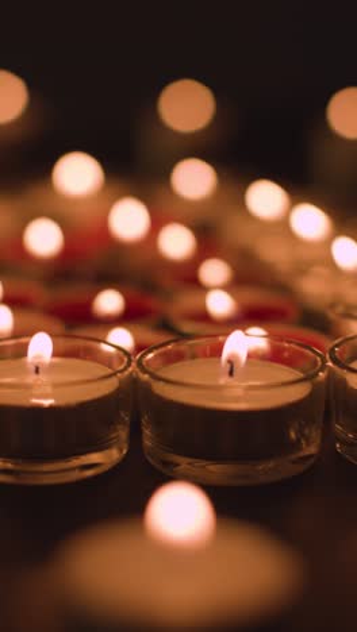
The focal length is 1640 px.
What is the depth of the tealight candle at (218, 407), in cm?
32.7
